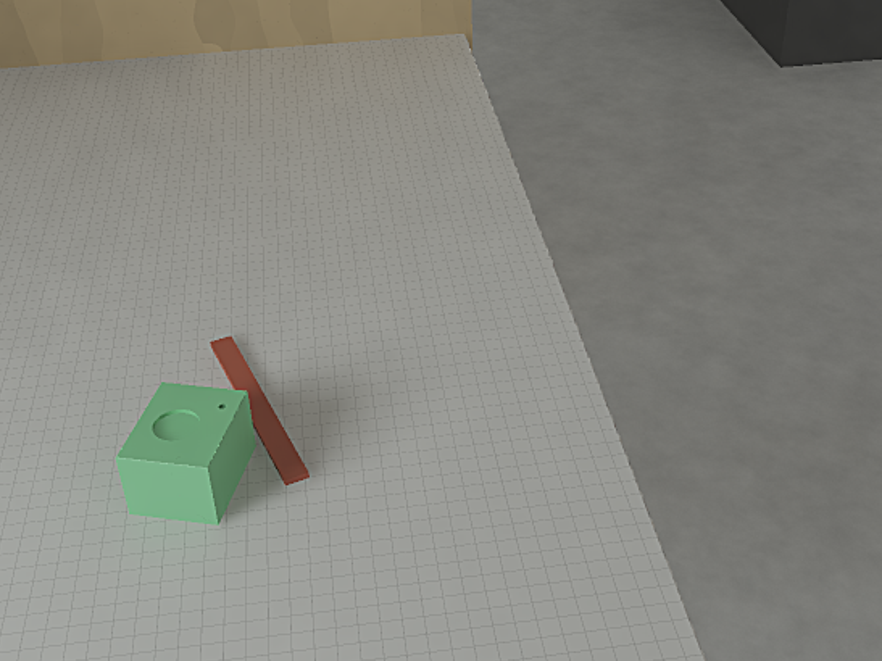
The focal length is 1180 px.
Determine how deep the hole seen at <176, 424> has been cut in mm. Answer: ~4 mm.
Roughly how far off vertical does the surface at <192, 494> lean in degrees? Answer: ~0 deg.
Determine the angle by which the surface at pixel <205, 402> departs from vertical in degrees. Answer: ~90 deg.
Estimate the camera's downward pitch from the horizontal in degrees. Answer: ~37 deg.
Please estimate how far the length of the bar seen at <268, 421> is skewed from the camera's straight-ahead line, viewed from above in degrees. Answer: ~25 deg.
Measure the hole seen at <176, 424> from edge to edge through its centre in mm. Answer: ~37 mm.
